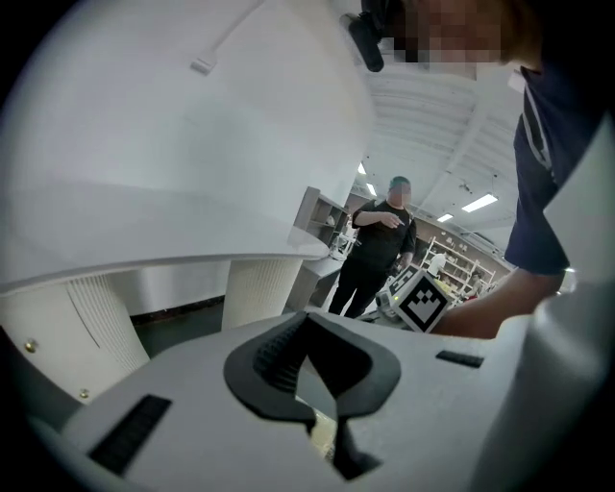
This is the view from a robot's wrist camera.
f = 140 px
Measured from the camera, the spot at (440, 201) is 302.8 centimetres away.
The spot at (353, 163) has a depth from the camera of 166.2 centimetres.
From where the picture was taken, the spot at (291, 172) is about 98.1 centimetres away.
